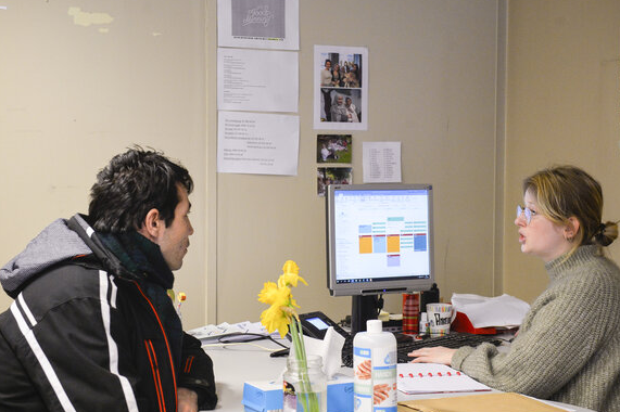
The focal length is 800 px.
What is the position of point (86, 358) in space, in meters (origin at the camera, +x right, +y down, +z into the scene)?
(-0.44, 0.30, 1.60)

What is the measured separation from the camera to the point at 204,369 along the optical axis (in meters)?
2.03

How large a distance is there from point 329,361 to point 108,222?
63cm

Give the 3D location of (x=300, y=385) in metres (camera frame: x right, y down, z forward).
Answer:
(-0.02, 0.36, 1.60)

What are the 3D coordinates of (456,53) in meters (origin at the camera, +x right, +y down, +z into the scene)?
(0.66, -0.69, 3.63)

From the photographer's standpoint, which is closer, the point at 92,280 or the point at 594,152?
the point at 92,280

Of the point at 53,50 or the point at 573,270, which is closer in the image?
the point at 573,270

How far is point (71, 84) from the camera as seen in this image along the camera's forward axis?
311 centimetres

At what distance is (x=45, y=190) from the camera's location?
3.10m

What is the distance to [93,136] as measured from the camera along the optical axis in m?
3.15

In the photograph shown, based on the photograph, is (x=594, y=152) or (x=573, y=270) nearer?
(x=573, y=270)

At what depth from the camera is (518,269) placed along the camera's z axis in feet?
11.9

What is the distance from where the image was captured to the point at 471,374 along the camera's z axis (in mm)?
2063

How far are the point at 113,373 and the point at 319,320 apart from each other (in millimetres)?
1138

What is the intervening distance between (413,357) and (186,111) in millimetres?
1468

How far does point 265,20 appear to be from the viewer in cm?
332

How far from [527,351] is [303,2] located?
1946mm

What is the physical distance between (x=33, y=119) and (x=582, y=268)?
81.9 inches

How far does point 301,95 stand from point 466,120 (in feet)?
2.61

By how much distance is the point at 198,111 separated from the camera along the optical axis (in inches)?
128

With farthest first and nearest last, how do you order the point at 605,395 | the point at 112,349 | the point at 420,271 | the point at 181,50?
the point at 181,50, the point at 420,271, the point at 605,395, the point at 112,349

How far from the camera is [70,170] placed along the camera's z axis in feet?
10.2

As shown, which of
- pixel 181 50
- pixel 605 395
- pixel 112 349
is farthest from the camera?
pixel 181 50
